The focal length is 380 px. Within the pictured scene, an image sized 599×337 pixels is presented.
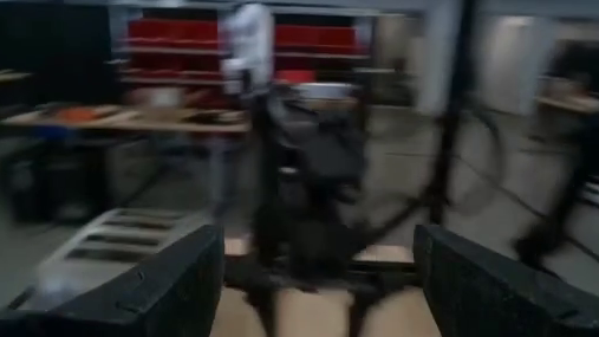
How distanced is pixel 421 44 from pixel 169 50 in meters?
3.503

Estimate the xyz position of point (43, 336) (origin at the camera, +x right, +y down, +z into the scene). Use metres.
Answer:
(-0.026, 0.017, 0.038)

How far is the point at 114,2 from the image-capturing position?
13.922ft

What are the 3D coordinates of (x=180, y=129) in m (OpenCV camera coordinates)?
(-0.913, -0.298, 2.913)

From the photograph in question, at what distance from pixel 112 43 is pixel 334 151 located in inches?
181.82

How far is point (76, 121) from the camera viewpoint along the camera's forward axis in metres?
2.895

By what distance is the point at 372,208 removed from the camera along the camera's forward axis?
347.1cm

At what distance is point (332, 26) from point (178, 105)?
216.0 centimetres

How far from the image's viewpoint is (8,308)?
1996 millimetres

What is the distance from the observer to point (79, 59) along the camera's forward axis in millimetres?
4250

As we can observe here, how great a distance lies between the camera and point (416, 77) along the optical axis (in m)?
5.745

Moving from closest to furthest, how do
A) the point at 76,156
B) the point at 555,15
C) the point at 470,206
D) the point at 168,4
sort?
the point at 76,156, the point at 470,206, the point at 168,4, the point at 555,15

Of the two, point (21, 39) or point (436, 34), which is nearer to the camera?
point (21, 39)

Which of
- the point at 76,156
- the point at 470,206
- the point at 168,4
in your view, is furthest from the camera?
the point at 168,4

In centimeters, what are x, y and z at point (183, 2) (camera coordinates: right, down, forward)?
(-132.4, -188.9, 436.3)

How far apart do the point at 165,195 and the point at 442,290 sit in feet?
11.705

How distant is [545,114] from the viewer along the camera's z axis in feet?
17.998

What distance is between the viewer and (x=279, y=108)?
1.861 ft

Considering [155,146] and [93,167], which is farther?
[155,146]

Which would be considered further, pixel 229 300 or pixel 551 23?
pixel 551 23

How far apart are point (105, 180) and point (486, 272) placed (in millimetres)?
3505

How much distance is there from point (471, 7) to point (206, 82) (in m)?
3.751

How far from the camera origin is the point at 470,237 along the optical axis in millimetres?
3111
